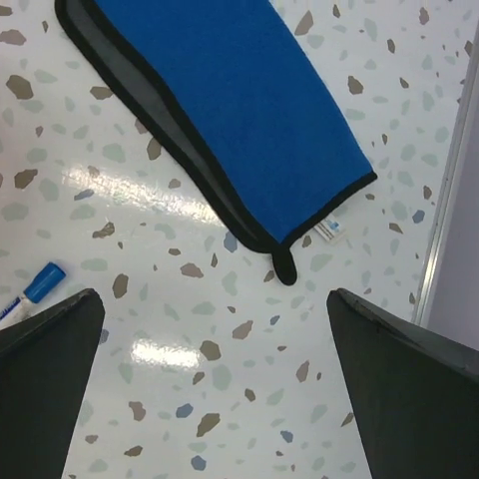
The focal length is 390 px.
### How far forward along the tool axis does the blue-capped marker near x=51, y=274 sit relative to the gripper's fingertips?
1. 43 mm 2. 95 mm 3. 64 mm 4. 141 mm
2. 95 mm

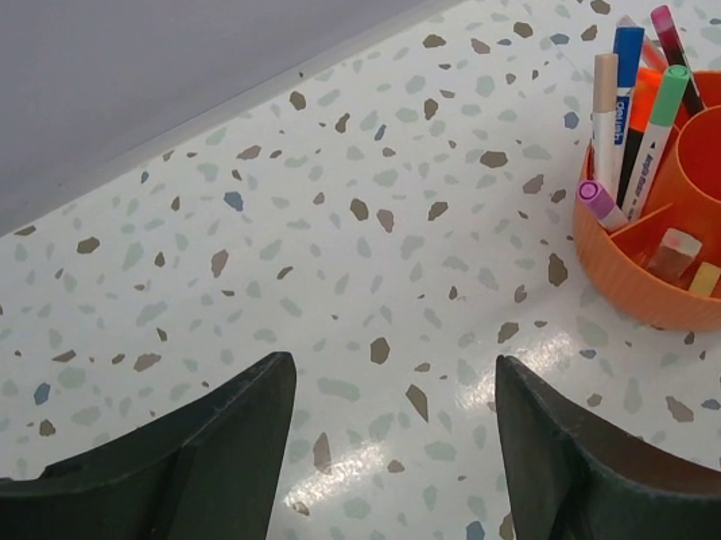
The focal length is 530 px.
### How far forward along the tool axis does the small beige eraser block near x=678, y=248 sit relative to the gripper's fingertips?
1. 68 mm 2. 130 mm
2. 130 mm

